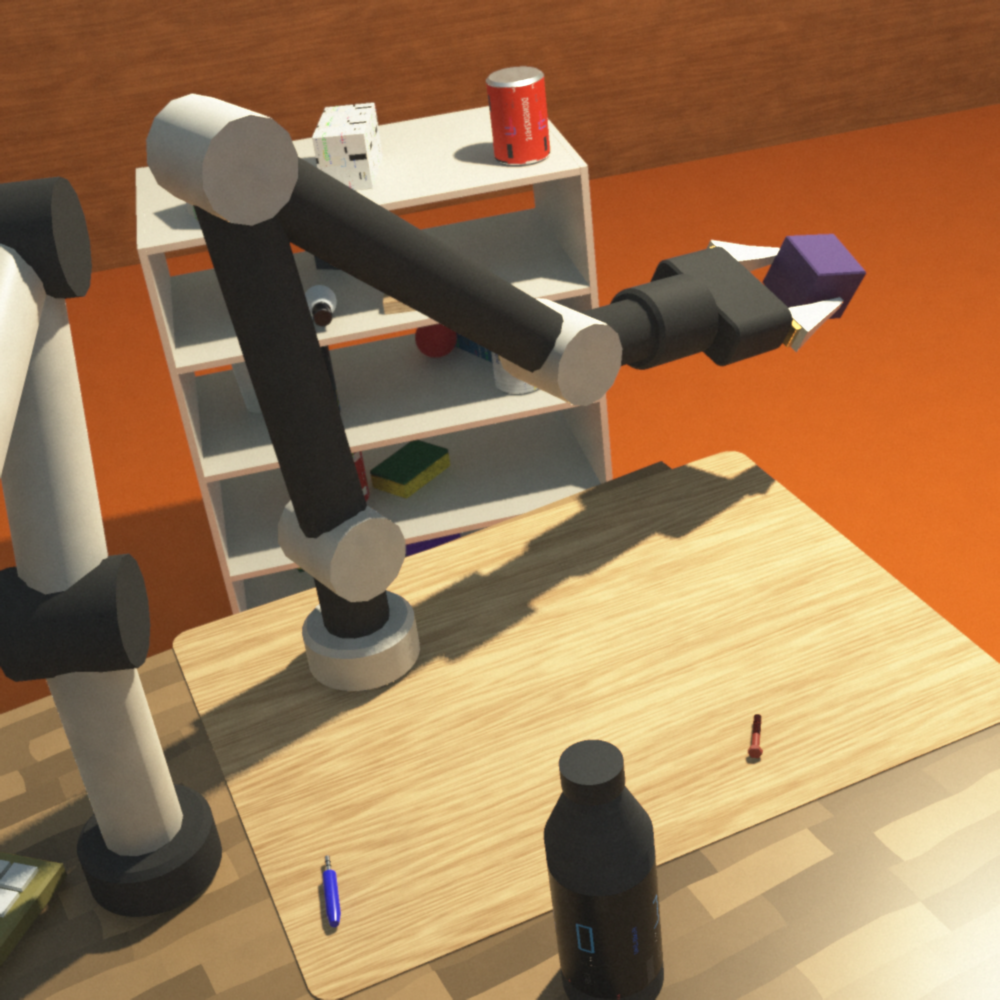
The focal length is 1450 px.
Q1. Which one is closer up, the block located at <814, 272> or pixel <330, 905>?
A1. pixel <330, 905>

Q2. Which one is closer up, the bottle located at <603, 880> or the bolt located at <756, 734>?
A2. bottle

Q3. Which one is closer up, the plug located at <331, 894> or pixel <186, 726>?
A3. plug located at <331, 894>

Q4. Which one is closer up, pixel <938, 259> or pixel <207, 844>?
A4. pixel <207, 844>

Q5. Which one is closer up, pixel <503, 4> or pixel <288, 157>?
A5. pixel <288, 157>

Q6. quick q: pixel <108, 58> under 3 m from the cam? Reply YES or NO.
A6. NO.

